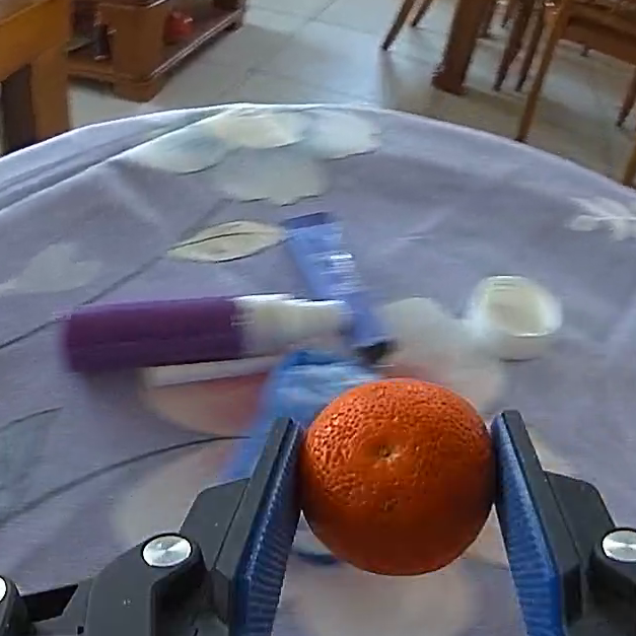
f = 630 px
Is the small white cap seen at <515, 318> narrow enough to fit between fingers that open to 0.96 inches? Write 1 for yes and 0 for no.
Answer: 0
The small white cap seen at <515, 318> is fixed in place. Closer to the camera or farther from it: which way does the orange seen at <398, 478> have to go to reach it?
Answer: farther
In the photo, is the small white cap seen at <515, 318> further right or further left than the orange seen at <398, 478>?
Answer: right
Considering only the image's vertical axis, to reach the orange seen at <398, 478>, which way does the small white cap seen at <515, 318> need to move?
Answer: down
